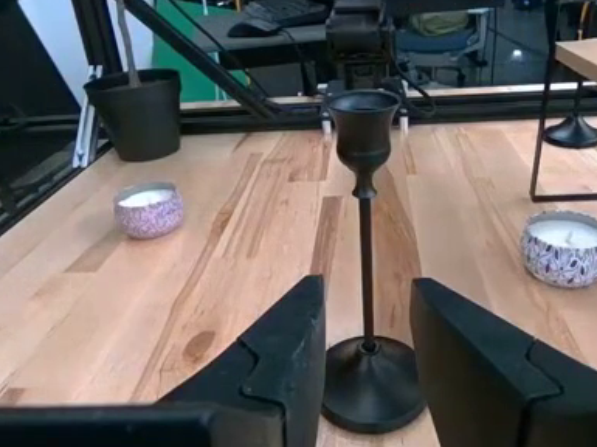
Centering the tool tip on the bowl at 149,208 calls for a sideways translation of 0.18 m left.
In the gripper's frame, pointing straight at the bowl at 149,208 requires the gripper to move down.
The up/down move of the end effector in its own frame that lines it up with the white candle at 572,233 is 0.09 m down.
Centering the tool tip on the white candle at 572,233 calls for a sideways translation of 0.17 m right.
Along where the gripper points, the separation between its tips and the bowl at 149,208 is 0.33 m.
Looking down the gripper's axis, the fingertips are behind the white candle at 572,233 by 0.25 m.
